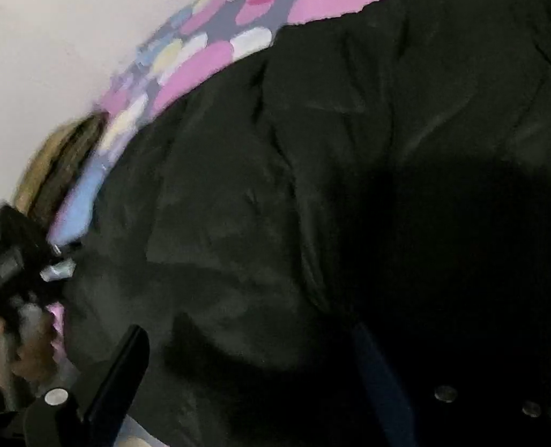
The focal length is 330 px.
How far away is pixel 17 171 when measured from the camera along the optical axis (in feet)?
2.630

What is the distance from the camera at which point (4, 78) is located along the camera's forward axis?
72.3 cm

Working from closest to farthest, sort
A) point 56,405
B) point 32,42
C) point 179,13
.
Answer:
point 56,405 < point 179,13 < point 32,42

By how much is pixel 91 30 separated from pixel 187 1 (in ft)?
1.078

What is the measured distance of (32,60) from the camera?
30.55 inches

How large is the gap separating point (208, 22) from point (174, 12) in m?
0.342

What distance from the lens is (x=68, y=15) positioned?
26.83 inches

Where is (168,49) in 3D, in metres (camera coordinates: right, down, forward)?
(-0.192, -0.330, 0.539)

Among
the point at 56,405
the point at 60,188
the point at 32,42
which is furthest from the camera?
the point at 32,42

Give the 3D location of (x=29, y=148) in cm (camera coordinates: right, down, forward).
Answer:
(-76.9, -25.9, 82.4)

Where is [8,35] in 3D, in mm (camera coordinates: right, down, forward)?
(-841, -646, 684)

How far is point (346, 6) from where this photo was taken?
0.888 feet

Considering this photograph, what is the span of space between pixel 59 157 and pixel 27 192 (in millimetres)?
104

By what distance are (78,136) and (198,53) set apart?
0.341 m

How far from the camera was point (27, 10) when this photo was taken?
0.640 meters

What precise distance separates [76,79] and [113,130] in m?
0.606

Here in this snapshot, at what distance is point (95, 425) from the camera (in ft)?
0.203

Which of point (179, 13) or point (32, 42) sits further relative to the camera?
point (32, 42)

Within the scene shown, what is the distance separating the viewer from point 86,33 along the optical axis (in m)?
0.749

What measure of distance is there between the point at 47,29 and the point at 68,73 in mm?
186

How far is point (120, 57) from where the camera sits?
2.766 ft

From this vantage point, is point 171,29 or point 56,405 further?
point 171,29

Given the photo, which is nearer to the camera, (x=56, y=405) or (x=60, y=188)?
(x=56, y=405)
